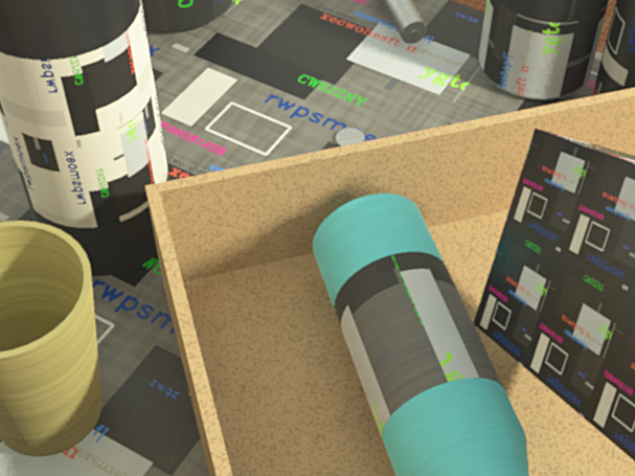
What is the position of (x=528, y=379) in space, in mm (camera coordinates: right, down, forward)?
(107, 71, 516)

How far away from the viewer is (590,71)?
66.2cm

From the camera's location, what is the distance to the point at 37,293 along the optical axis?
0.486m

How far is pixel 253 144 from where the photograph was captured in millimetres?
630

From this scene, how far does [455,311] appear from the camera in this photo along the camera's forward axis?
476 mm

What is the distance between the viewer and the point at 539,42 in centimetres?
61.9

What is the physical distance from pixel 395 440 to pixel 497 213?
0.617 feet

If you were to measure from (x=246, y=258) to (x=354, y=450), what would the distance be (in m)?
0.125

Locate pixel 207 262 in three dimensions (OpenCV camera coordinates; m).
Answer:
(-0.058, 0.013, 0.551)

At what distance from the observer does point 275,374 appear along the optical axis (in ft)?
1.701

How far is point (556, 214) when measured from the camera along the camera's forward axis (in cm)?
43.3

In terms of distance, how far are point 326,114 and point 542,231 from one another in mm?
239

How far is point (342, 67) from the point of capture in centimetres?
67.8

